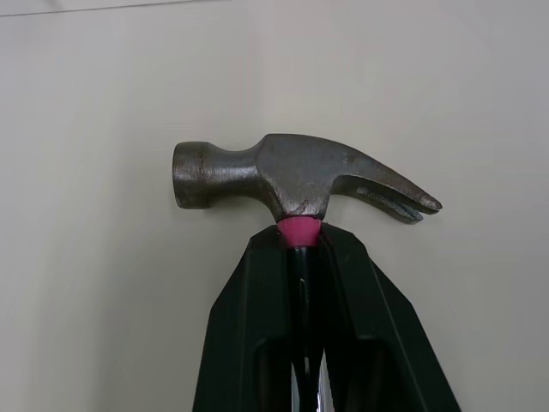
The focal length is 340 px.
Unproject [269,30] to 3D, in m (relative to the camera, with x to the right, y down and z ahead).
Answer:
(-0.002, -0.078, 0.145)

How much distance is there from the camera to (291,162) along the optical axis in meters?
0.093

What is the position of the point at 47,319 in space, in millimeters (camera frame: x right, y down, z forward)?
(-76, 37, 112)

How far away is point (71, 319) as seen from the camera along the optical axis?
0.111 metres

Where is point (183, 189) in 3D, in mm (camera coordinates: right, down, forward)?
(-26, -6, 97)

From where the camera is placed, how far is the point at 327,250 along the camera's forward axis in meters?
0.078

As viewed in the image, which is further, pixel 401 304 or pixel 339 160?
pixel 339 160

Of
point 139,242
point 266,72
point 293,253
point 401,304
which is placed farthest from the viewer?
point 266,72

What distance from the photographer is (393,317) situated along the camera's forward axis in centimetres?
6.2

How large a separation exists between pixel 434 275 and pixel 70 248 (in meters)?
0.124

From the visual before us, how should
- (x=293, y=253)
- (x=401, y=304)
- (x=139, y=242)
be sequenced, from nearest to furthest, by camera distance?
(x=401, y=304) → (x=293, y=253) → (x=139, y=242)

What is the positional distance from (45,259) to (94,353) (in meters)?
0.039

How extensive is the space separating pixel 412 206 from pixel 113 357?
10.3cm

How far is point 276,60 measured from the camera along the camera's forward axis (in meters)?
0.139

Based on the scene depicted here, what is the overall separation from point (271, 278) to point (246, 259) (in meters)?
0.010

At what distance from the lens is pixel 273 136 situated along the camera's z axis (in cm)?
9.7

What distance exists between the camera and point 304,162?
0.093 meters

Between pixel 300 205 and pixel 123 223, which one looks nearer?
pixel 300 205

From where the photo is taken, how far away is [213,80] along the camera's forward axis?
14.0cm

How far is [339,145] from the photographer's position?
0.316ft

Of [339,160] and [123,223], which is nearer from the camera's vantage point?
[339,160]

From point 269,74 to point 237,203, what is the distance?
58 mm

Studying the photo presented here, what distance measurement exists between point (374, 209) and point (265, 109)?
0.057 metres
